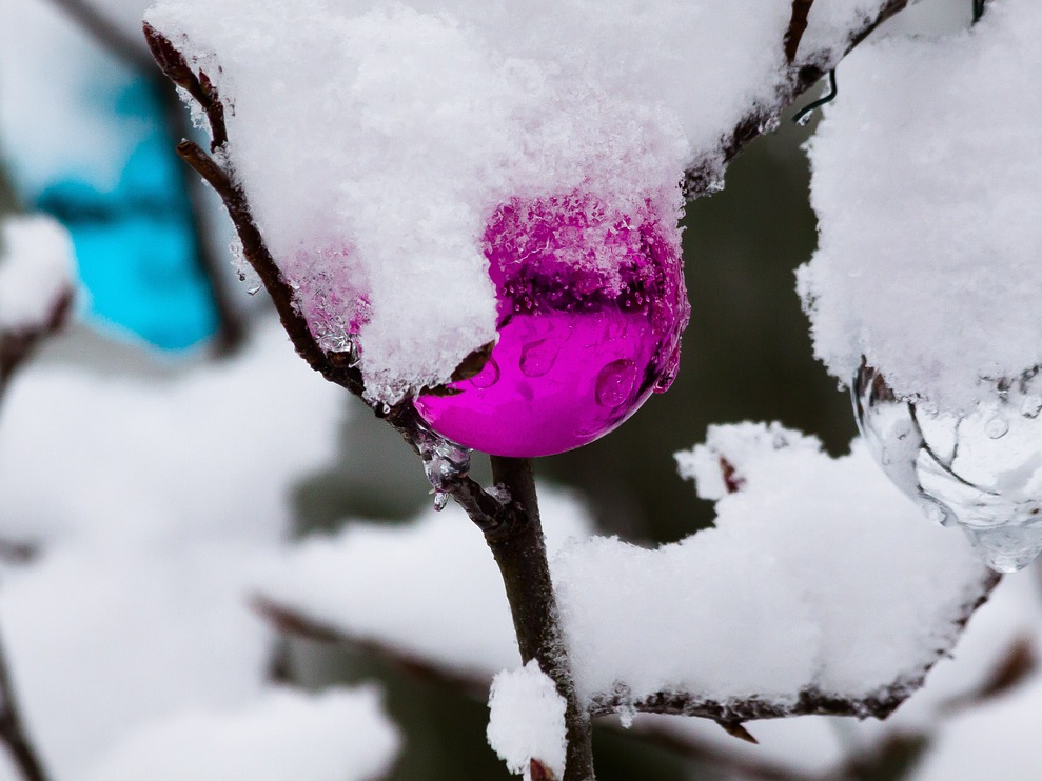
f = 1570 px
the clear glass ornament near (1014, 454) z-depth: 264 mm.
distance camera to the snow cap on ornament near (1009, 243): 259 mm.
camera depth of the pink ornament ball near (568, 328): 232 mm.
